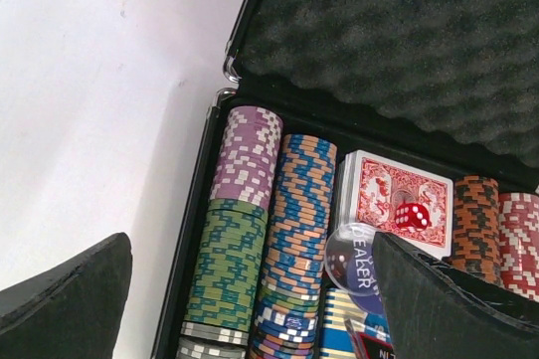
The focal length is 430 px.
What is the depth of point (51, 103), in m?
0.293
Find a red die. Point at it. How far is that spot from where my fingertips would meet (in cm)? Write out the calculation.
Where the fingertips would meet: at (252, 243), depth ≈ 14.9 cm
Red die: at (411, 213), depth ≈ 30.4 cm
Ahead = object depth - fingertip depth = 30.4 - 14.9 = 15.5 cm
Right of the fingertips ≈ 11.2 cm
Down from the fingertips ≈ -0.3 cm
Total distance = √(ahead² + right² + down²) = √(15.5² + 11.2² + (-0.3)²) = 19.1 cm
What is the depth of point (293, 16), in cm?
26.7
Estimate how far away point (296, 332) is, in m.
0.254
